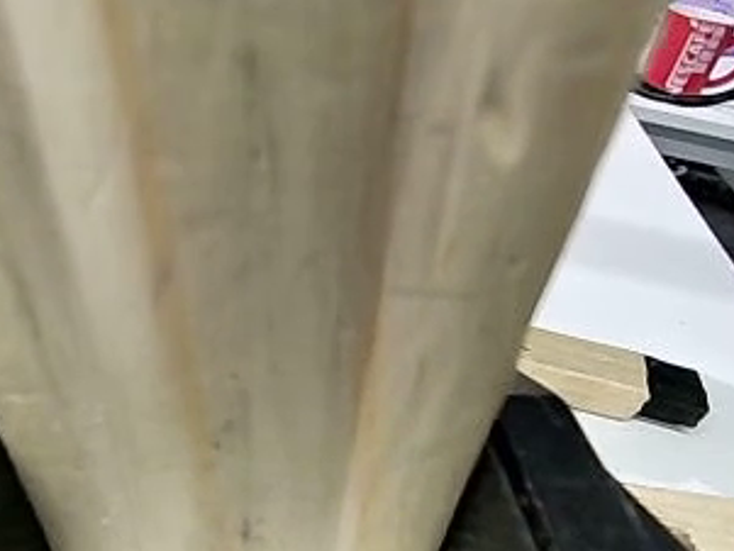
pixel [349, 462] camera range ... 6 centimeters
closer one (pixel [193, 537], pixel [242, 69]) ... Pixel [242, 69]
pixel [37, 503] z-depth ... 7 centimeters
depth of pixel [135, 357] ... 5 centimeters
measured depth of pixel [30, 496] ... 6 centimeters
